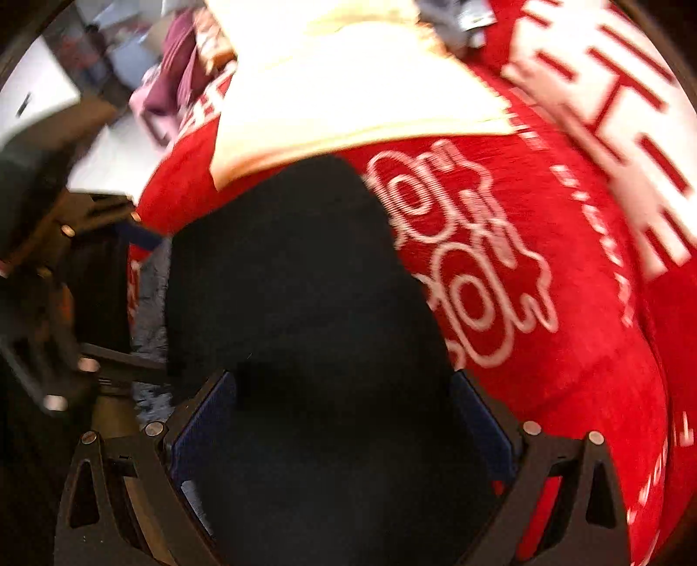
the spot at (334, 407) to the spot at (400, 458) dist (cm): 4
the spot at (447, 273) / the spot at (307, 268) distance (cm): 8
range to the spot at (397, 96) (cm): 19
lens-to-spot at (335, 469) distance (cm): 10
